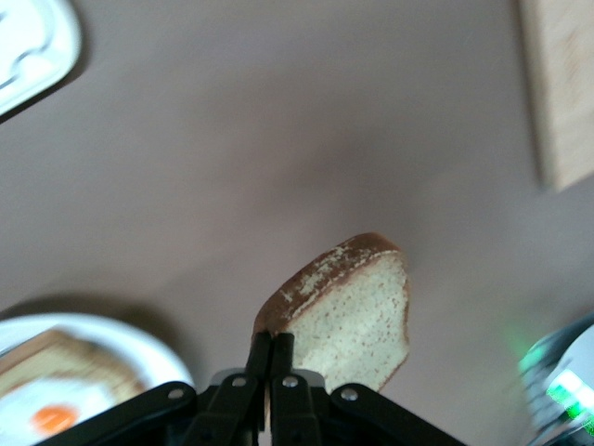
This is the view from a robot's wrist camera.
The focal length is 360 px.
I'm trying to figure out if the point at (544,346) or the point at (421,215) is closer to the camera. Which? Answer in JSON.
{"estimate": "point at (421,215)"}
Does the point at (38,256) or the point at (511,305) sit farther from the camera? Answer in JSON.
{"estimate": "point at (511,305)"}
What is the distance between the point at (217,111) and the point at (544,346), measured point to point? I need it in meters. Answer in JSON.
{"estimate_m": 0.537}
